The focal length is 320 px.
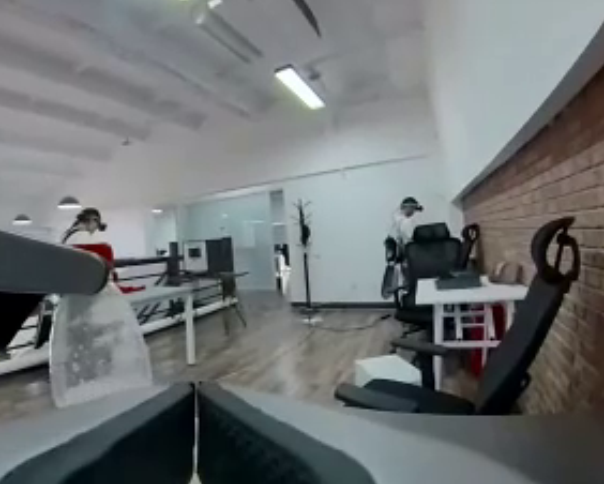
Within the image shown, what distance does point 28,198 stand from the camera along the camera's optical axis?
14.418 ft

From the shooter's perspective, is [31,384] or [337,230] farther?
[337,230]

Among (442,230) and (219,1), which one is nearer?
(219,1)

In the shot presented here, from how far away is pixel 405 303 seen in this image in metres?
2.954

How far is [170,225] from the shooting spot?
535.0 centimetres

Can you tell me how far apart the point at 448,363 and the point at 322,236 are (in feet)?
9.595

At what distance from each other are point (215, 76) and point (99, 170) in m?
2.919

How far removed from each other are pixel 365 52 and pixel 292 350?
11.469 ft

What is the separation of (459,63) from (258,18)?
146.1 centimetres

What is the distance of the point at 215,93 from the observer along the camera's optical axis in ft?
14.089

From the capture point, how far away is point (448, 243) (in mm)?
3184

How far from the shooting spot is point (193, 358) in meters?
2.957

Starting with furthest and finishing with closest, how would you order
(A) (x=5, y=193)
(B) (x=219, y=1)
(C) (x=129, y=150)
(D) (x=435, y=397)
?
(C) (x=129, y=150), (A) (x=5, y=193), (B) (x=219, y=1), (D) (x=435, y=397)

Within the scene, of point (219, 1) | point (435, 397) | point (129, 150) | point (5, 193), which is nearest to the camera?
point (435, 397)

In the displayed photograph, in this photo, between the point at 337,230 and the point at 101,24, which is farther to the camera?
the point at 337,230

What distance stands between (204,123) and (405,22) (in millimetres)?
4053

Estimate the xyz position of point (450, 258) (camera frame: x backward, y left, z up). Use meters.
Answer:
(-3.148, -1.424, -0.157)

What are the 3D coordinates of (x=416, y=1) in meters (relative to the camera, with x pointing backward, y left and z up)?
(-2.693, -1.218, 2.206)

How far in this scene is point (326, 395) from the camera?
2324 millimetres

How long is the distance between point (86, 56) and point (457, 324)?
4556 mm

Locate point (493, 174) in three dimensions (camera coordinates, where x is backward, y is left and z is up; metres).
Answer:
(-2.312, -1.409, 0.461)

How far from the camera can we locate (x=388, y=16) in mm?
2931

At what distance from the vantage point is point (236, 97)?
15.590 feet
